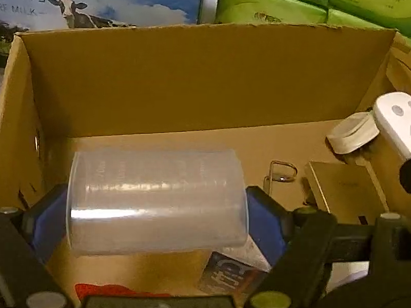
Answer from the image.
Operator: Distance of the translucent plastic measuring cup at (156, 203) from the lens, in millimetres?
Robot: about 136 millimetres
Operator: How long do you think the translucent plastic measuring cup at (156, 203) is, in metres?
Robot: about 0.067 metres
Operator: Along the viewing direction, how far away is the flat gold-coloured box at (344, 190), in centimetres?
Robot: about 30.1 centimetres
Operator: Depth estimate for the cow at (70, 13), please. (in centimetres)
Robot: about 33.8 centimetres
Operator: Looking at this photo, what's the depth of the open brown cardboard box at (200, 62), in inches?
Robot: about 11.8 inches
